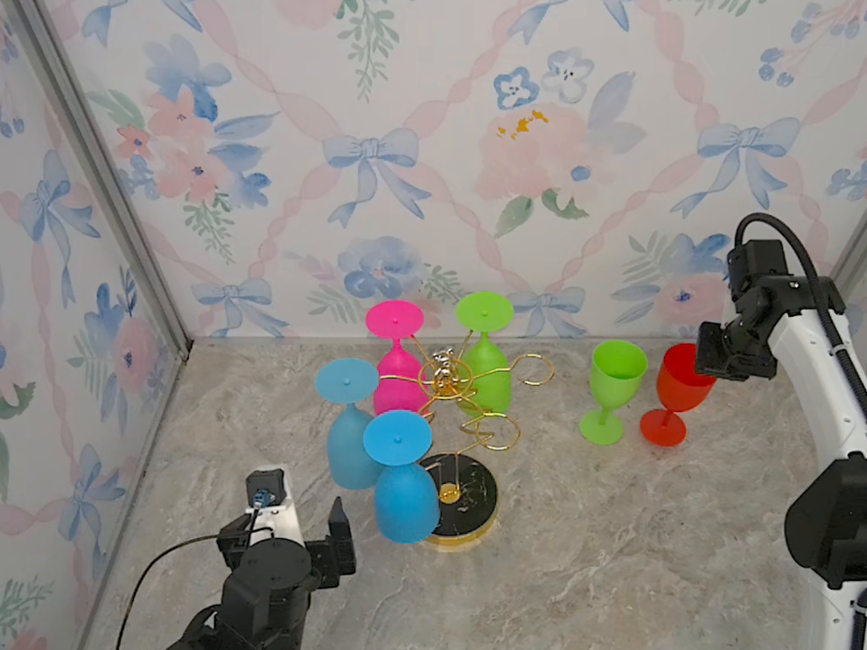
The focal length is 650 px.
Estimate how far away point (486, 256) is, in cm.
112.6
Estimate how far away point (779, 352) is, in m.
0.690
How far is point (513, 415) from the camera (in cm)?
113.0
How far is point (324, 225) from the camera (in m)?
1.075
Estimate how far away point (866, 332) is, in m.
1.108
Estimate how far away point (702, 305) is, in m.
1.213
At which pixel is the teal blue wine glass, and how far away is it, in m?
(349, 382), 0.773 m
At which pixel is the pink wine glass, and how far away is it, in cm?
(402, 383), 77.5 cm
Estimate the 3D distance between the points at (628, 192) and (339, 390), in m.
0.583
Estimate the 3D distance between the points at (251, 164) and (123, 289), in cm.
30.8
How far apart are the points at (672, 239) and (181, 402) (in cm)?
89.4
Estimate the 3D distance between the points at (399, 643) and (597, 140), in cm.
77.3
